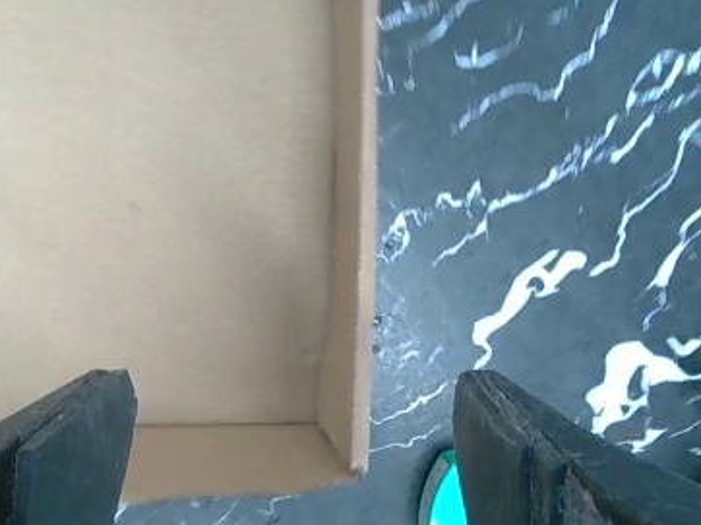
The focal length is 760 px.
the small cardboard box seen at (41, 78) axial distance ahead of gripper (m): 0.140
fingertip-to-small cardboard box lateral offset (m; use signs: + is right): -0.086
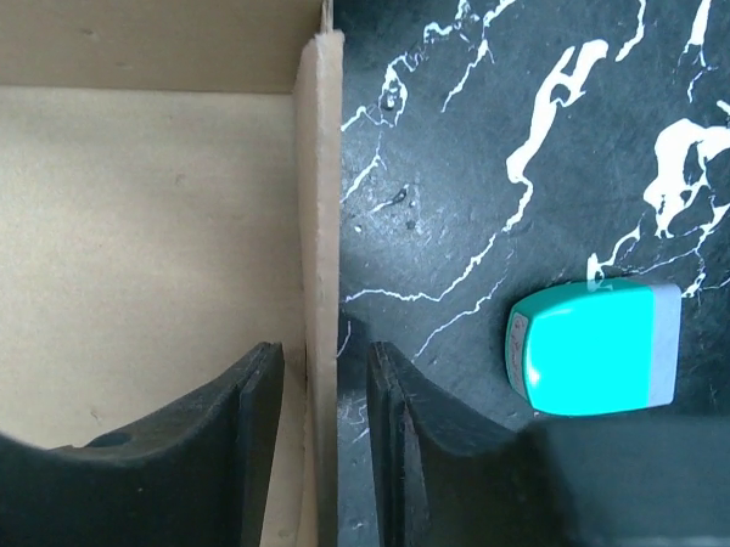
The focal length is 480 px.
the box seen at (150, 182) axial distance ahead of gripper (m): 0.036
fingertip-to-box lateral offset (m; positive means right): -0.051
